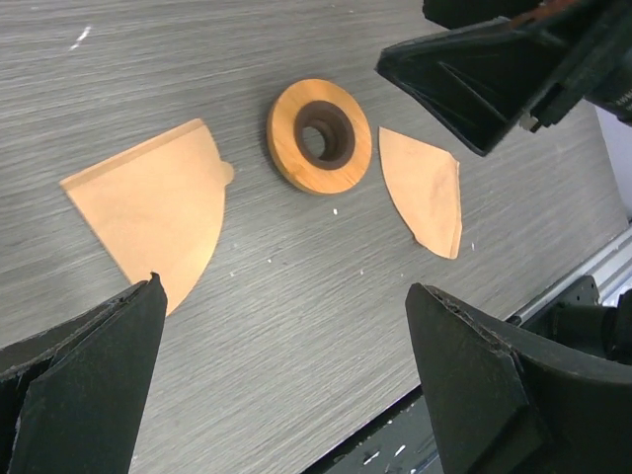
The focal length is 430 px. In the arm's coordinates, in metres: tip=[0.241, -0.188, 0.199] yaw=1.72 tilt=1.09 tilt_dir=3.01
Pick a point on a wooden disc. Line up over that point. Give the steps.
Wooden disc: at (316, 106)
Going straight down, the gripper lands at: (169, 297)
Error right in the picture ≈ 0.109 m
Error up in the picture ≈ 0.162 m
Picture right, in the arm's axes = (cos(yaw), sin(yaw)) = (cos(1.72), sin(1.72)) = (-0.149, 0.989)
Picture up, in the arm's axes = (-sin(yaw), cos(yaw)) = (-0.989, -0.149)
Move = error right × picture right + error up × picture up = 0.109 × (-0.149, 0.989) + 0.162 × (-0.989, -0.149) = (-0.176, 0.084) m
Target = tip + move = (0.241, -0.188) + (-0.176, 0.084) = (0.065, -0.104) m
Distance to move = √((-0.176)² + 0.084²) = 0.195 m
Lined up already (within 0.02 m)? 0.195 ≥ 0.02, so no
